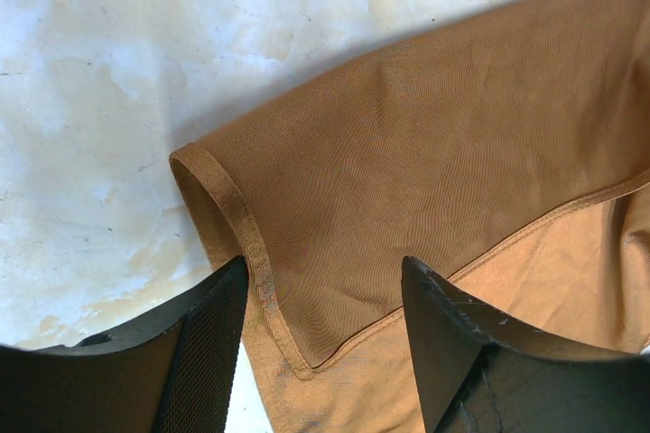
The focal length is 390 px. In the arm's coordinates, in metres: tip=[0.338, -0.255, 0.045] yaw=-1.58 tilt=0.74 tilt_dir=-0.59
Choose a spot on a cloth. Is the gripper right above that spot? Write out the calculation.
Cloth: at (487, 152)
Going straight down, the gripper lands at: (298, 246)
Offset right in the picture ≈ 0.108 m
Offset up in the picture ≈ 0.037 m
Picture right, in the arm's axes = (cos(yaw), sin(yaw)) = (cos(-1.58), sin(-1.58)) = (-0.009, -1.000)
Picture up, in the arm's axes = (-sin(yaw), cos(yaw)) = (1.000, -0.009)
Move = offset right × picture right + offset up × picture up = 0.108 × (-0.009, -1.000) + 0.037 × (1.000, -0.009) = (0.036, -0.108) m
New position = tip + move = (0.338, -0.255) + (0.036, -0.108) = (0.374, -0.363) m
Length of the move = √(0.036² + (-0.108)²) = 0.114 m
Lined up (within 0.02 m)? 0.114 ≥ 0.02, so no
